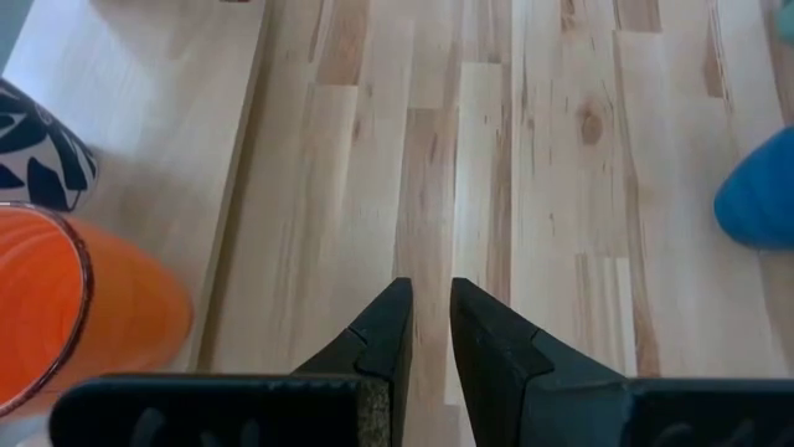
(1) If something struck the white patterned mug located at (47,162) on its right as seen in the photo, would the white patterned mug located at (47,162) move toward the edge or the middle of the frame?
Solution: the edge
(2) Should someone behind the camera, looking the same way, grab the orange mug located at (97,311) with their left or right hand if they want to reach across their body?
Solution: right
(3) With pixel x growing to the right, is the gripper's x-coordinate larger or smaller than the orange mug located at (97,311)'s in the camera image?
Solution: larger
